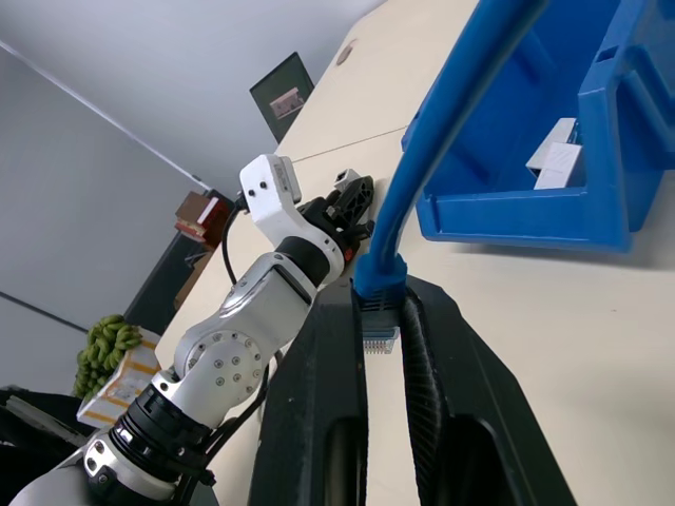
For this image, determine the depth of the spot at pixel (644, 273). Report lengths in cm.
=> Depth: 19.4 cm.
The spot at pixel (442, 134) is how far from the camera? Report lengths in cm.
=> About 6.0 cm.
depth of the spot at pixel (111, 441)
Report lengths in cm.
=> Roughly 26.1 cm from the viewpoint.
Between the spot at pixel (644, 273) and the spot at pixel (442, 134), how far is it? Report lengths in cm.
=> Straight line: 19.0 cm.
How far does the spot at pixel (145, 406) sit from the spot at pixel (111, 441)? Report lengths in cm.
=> roughly 2.8 cm
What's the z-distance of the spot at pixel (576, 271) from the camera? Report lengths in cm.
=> The spot at pixel (576, 271) sits about 21.8 cm away.
